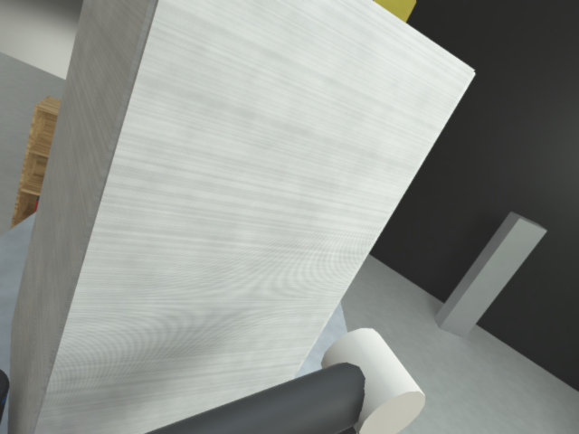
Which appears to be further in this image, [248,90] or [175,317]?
[175,317]

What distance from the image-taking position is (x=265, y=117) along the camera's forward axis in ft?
1.108

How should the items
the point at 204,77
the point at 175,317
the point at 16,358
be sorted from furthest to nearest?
the point at 16,358 > the point at 175,317 > the point at 204,77

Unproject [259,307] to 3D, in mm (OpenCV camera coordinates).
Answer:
(-35, 105, 467)

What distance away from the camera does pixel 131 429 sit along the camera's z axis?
47.8 centimetres

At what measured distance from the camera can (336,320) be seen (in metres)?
1.134

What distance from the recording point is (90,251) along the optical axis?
1.077ft

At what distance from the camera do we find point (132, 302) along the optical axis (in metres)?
0.376

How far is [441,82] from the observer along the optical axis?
0.411 m

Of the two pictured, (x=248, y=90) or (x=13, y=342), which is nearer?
(x=248, y=90)

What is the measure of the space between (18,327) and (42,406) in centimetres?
26.4

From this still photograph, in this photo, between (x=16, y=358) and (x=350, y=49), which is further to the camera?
(x=16, y=358)

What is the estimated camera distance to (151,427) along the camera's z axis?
0.493 m

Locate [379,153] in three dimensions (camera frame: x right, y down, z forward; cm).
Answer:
(9.4, -6.7, 42.4)

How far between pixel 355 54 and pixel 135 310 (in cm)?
30.6

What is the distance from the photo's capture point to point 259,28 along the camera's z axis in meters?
0.295

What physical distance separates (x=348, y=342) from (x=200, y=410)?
0.849 feet

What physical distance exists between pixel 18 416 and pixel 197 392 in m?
0.212

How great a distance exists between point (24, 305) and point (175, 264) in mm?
344

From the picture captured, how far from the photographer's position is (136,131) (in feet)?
0.963

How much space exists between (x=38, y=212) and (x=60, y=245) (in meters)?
0.227

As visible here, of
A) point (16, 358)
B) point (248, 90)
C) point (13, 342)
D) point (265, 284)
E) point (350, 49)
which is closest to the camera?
point (248, 90)

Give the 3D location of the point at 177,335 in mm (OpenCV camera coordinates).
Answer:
(-118, 126, 429)
